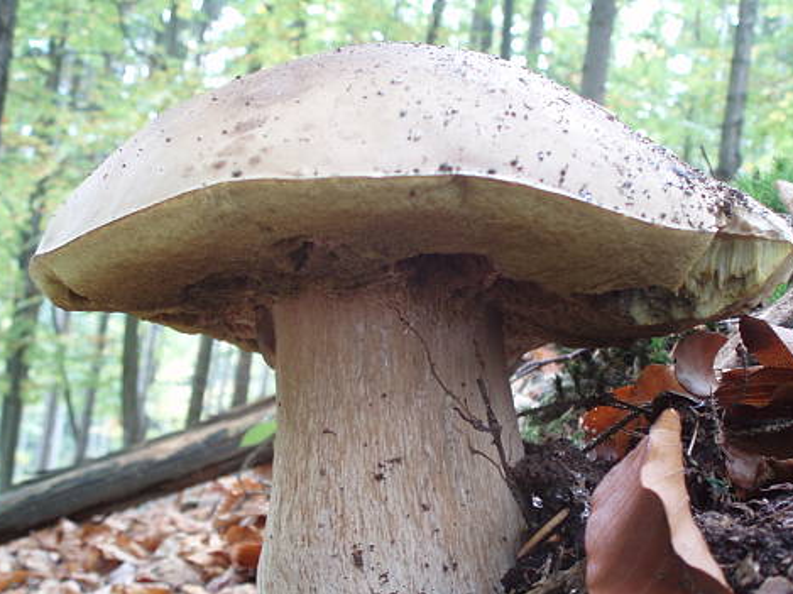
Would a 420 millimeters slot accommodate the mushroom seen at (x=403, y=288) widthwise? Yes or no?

yes

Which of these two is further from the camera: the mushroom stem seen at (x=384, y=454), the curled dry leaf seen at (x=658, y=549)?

mushroom stem

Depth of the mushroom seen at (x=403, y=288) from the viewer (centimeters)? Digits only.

30.6

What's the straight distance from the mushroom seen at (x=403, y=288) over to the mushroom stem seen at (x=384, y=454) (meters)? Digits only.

0.050

